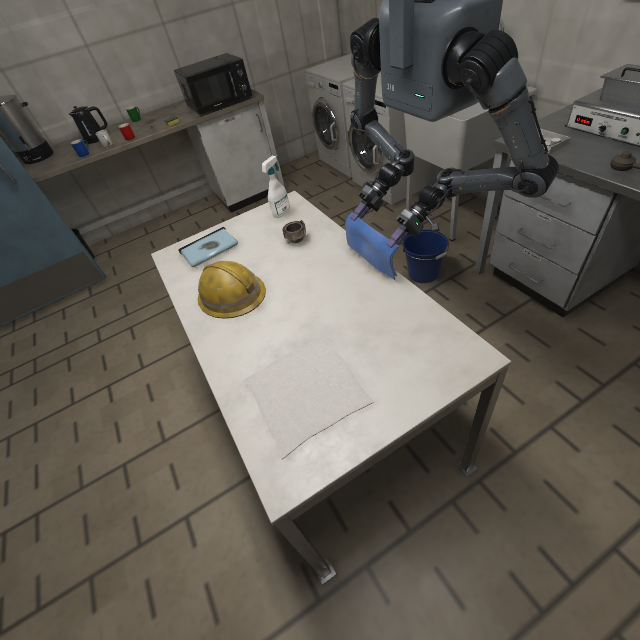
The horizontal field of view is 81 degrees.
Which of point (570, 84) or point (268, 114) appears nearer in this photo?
point (570, 84)

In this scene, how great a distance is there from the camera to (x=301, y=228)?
163.9 cm

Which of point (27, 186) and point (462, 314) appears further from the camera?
point (27, 186)

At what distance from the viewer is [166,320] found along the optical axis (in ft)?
8.890

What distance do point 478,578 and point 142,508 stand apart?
4.964 feet

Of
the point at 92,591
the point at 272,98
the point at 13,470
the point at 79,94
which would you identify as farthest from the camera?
the point at 272,98

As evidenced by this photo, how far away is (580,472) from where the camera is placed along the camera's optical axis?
1615mm

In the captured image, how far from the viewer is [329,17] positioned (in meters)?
3.513

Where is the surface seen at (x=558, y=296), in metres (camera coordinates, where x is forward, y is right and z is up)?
(2.050, 1.301, 0.128)

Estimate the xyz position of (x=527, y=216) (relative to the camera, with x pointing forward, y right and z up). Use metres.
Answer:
(1.980, 1.093, 0.545)

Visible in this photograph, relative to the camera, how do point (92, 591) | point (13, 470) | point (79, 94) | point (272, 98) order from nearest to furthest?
1. point (92, 591)
2. point (13, 470)
3. point (79, 94)
4. point (272, 98)

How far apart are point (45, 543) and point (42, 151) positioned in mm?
2635

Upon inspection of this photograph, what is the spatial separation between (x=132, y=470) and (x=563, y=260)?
2473 millimetres

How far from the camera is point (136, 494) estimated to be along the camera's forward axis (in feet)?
6.135

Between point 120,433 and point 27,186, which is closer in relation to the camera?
point 120,433

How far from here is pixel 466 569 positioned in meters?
1.453

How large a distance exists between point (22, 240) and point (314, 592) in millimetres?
2957

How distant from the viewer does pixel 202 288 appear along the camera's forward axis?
141.6cm

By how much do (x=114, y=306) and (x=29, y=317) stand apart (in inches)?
28.86

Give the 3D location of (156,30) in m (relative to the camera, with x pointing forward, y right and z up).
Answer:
(2.951, -1.283, 2.273)

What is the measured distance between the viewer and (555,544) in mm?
1460

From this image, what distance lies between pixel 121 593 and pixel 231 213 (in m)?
2.957

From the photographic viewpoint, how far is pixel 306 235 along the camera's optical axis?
170.4 cm
